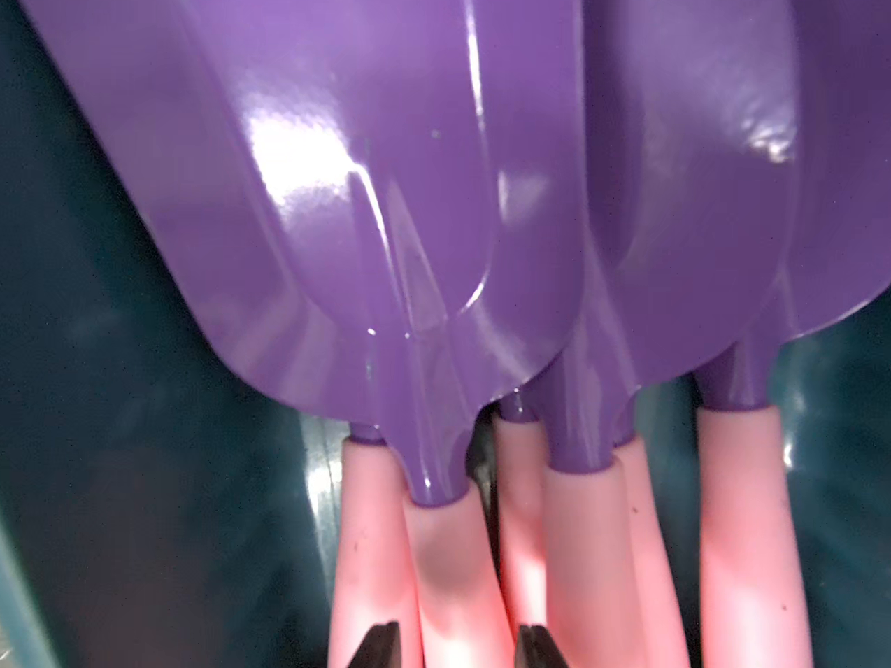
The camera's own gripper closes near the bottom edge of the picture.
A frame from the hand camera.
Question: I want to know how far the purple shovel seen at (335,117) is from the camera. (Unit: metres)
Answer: 0.068 m

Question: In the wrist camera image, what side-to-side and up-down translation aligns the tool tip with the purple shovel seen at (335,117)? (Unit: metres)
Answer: 0.020 m to the left; 0.089 m up

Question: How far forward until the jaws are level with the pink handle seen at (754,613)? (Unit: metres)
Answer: 0.010 m

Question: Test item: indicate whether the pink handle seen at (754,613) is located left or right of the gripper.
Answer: right

